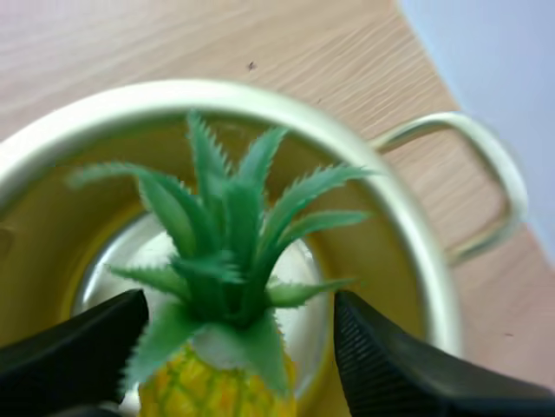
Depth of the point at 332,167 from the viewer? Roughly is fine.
The camera is 5 in from the point at 332,167.
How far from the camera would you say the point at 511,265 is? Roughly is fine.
Approximately 8 in.
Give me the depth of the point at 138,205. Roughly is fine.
Close to 6 in.
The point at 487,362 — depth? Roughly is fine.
Approximately 8 in.
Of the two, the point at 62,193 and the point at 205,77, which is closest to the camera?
The point at 62,193 is closer to the camera.
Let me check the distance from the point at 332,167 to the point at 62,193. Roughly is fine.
4 in or so.
